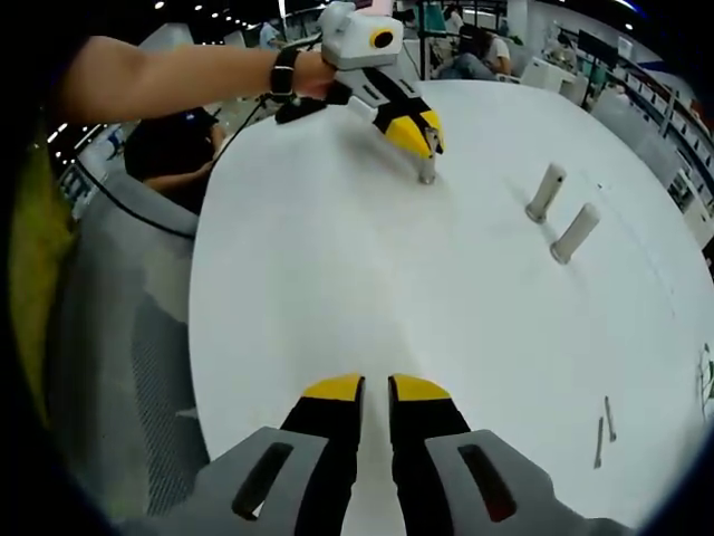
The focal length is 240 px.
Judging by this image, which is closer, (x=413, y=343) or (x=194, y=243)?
(x=413, y=343)

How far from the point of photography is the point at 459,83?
448mm

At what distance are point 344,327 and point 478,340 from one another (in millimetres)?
99

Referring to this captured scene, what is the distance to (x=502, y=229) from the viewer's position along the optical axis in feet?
0.651

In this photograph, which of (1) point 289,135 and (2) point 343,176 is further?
(1) point 289,135

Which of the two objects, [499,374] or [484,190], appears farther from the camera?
[484,190]

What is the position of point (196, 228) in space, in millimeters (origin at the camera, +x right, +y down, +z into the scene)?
(-240, -62, 265)

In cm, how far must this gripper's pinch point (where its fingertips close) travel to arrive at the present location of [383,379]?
2.7

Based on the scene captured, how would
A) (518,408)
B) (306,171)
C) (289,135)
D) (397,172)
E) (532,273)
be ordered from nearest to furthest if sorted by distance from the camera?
(518,408) < (532,273) < (397,172) < (306,171) < (289,135)

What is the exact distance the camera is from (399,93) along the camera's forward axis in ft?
0.644

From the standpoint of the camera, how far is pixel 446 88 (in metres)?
0.417

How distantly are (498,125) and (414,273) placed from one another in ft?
1.115

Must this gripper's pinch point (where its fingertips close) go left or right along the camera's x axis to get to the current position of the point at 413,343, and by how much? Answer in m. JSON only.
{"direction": "right", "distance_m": 0.028}

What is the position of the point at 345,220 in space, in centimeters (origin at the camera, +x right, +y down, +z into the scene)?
(-2.2, -5.0, 22.4)

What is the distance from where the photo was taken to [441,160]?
0.260 metres

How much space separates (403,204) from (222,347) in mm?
216

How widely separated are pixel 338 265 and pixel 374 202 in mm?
78

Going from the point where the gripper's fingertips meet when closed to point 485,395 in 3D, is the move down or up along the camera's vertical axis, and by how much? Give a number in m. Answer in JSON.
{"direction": "down", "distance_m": 0.023}

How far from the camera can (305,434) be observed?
0.060 meters

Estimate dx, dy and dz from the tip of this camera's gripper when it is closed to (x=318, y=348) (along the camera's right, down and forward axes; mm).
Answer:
(-40, -6, 39)

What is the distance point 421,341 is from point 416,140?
172 millimetres

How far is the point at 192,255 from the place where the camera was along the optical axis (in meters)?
0.253

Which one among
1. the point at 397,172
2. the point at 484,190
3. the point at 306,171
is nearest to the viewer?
the point at 484,190

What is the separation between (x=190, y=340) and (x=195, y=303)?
0.132 ft

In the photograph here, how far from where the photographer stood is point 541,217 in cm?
19.5

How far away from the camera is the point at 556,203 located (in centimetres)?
20.9

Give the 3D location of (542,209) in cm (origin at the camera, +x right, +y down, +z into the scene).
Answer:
(17.7, -6.4, 18.6)
